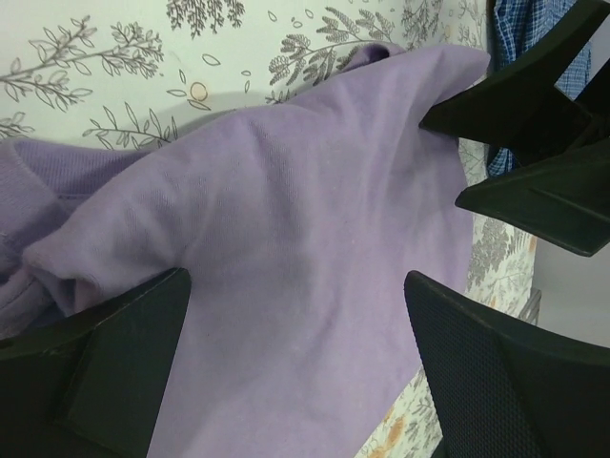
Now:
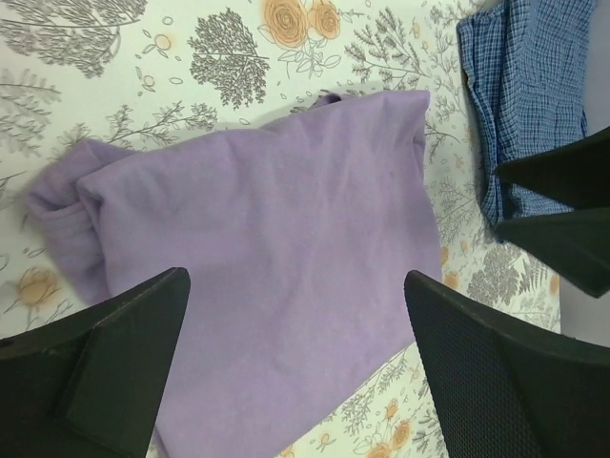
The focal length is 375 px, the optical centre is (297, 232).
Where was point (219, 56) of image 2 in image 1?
out of view
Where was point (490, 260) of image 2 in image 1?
[488, 227]
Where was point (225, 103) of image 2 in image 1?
[176, 23]
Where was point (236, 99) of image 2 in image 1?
[196, 17]
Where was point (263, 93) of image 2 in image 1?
[241, 7]
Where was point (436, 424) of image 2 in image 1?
[426, 409]
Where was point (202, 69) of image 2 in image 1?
out of view
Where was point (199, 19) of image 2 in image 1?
out of view
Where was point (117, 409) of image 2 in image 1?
on the gripper
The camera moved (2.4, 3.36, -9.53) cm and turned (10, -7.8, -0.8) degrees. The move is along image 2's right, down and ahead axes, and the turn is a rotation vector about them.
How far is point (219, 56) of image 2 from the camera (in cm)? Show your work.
Same point in image 1: out of view, so can't triangulate
Depth ≈ 24.4 cm
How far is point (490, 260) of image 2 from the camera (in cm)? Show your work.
Same point in image 1: (488, 227)
Lens distortion: small
Without the rotation = (488, 227) rotated by (-10, 7.8, 0.8) degrees = (561, 299)
Parallax in x = 561 - 490 = 71 px
Pixels from centre = 561 - 297 = 264 px
Depth = (focal length × move right - pixels from centre × move ahead) / parallax = (375 × 2.4 - 264 × (-9.53)) / 71 = (900 - (-2515.92)) / 71 = 3415.92 / 71 = 48.1 cm
